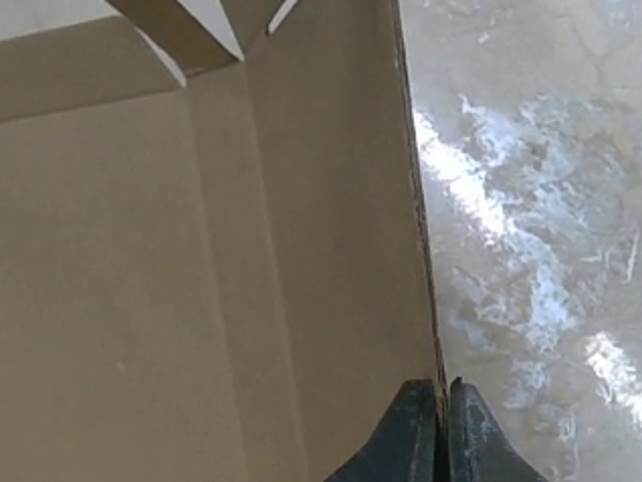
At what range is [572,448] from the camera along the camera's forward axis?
28.8 cm

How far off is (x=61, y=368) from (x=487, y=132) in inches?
7.51

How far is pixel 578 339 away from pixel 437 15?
153 millimetres

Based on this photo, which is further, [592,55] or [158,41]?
[592,55]

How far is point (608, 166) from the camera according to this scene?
31.1cm

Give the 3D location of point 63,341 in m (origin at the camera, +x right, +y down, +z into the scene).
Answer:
(-0.095, 0.038, 0.313)

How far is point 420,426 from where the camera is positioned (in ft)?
0.373

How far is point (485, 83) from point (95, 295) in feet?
0.580

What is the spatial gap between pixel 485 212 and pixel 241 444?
0.132 m

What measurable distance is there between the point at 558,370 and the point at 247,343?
0.389ft

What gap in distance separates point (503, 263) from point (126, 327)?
0.146 metres

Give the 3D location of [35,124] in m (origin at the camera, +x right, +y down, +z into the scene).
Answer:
(-0.105, -0.043, 0.319)

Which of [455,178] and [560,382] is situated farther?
[455,178]

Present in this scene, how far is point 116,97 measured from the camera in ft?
1.023

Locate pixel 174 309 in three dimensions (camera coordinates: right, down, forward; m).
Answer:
(-0.053, 0.026, 0.303)

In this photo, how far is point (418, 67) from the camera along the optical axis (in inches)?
13.56

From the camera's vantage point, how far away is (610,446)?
0.284m

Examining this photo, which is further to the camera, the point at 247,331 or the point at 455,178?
the point at 455,178

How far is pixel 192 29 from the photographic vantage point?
29.9cm

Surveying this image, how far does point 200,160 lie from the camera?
30.4 centimetres

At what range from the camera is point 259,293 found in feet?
0.969
